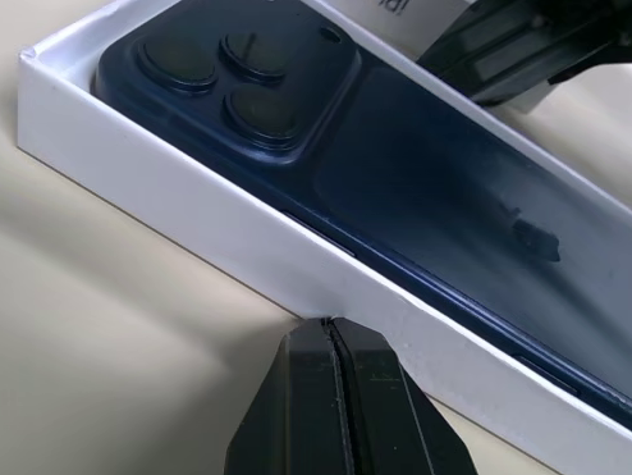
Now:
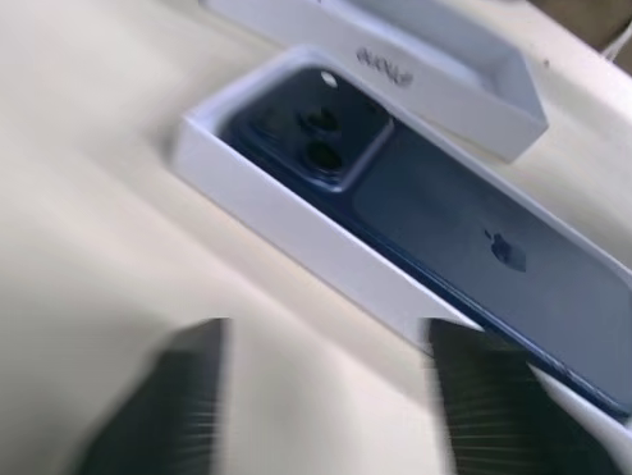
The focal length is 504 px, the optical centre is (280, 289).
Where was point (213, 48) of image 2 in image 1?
out of view
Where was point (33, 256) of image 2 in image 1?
out of view
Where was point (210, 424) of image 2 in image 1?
on the gripper
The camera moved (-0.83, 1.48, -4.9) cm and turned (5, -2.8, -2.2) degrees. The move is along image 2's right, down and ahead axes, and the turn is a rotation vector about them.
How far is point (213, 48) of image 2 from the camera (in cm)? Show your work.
Same point in image 1: out of view, so can't triangulate
Estimated depth ≈ 22.7 cm
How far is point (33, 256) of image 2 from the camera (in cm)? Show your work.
Same point in image 1: out of view, so can't triangulate
Estimated depth ≈ 12.6 cm
